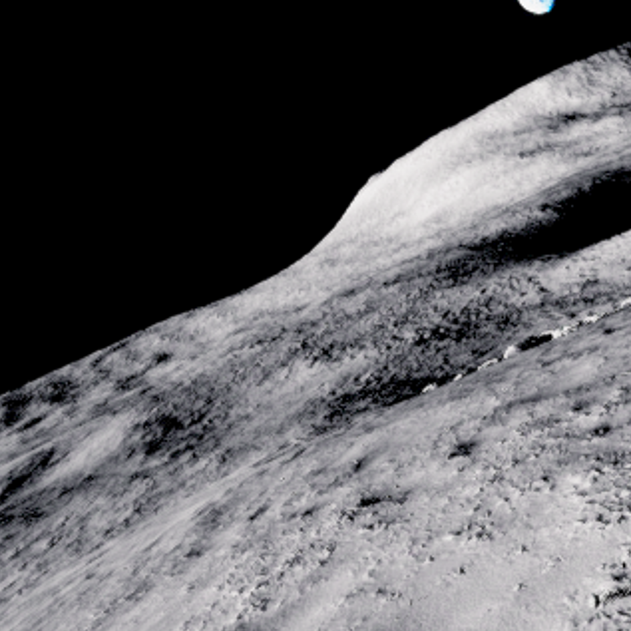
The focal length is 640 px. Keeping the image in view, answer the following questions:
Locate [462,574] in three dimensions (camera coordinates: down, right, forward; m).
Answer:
(1.37, 0.78, 3.14)

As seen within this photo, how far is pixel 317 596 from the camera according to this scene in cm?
405

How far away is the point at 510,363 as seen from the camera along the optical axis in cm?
1190

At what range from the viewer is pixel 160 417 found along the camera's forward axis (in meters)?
73.6

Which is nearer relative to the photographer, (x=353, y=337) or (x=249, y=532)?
(x=249, y=532)

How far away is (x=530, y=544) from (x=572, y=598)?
74cm

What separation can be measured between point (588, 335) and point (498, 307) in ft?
148

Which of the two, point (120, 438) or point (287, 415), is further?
point (120, 438)

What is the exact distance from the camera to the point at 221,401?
69.1 metres

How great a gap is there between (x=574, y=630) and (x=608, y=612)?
0.45 ft

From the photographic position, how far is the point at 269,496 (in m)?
10.1

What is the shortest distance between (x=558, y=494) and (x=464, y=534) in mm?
631

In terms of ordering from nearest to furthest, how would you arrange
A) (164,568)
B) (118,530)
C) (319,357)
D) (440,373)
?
(164,568) → (118,530) → (440,373) → (319,357)

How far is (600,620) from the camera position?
2040 millimetres

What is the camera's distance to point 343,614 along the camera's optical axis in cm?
351

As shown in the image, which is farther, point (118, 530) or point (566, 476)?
point (118, 530)

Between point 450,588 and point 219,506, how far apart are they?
32.1ft

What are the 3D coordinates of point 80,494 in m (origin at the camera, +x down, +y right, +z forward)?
(14.55, -18.30, 51.31)

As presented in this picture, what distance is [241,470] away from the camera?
95.2 feet

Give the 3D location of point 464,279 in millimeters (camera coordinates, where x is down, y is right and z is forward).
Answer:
(-3900, 18565, 77568)

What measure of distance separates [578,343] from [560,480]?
20.8 ft

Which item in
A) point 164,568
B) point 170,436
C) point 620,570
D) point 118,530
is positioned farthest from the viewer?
point 170,436

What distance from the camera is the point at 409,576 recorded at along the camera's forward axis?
11.6ft
